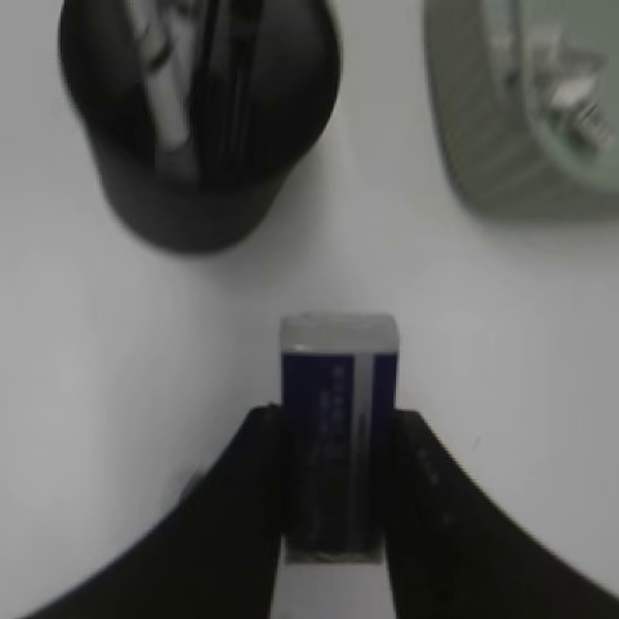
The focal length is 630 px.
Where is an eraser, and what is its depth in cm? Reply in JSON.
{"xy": [338, 433], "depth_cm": 11.5}
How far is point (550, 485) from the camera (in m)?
0.313
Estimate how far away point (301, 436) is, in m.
0.115
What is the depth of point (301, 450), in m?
0.116
